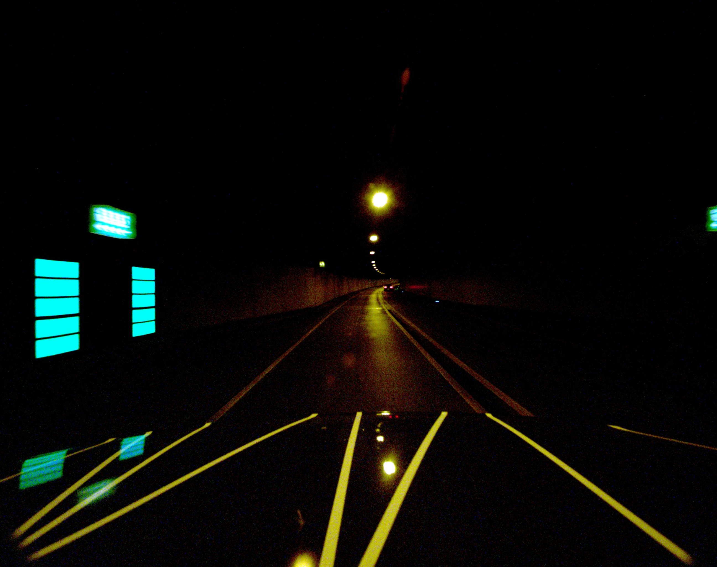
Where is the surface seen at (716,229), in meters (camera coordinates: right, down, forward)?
(8.23, -1.30, 5.80)

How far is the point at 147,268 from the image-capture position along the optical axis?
22.0ft

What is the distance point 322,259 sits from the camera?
19.4 m

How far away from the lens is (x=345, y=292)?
3451cm

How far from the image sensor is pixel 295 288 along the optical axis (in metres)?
14.4

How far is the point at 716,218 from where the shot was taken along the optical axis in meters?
5.81

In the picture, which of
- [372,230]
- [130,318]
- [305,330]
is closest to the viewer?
[130,318]

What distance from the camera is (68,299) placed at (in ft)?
16.1

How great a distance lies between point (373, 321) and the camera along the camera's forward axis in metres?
10.8

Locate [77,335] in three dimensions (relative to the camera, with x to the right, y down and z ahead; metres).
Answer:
(-5.68, 0.99, 5.07)

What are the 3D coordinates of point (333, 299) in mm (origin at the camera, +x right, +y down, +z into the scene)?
(-2598, 1260, 24639)

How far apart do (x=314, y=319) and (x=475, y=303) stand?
9626 mm

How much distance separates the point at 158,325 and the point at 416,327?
7.90 meters

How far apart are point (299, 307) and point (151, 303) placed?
8.29m

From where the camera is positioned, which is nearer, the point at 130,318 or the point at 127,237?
the point at 127,237

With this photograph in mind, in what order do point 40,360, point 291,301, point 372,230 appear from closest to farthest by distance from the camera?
point 40,360, point 291,301, point 372,230

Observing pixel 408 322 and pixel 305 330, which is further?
pixel 408 322

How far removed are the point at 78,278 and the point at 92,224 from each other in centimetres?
118

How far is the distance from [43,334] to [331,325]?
757cm

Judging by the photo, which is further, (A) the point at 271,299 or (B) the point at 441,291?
(B) the point at 441,291

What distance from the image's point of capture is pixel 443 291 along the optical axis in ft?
67.6

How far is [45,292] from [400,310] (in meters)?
13.0

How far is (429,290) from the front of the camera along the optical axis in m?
25.7
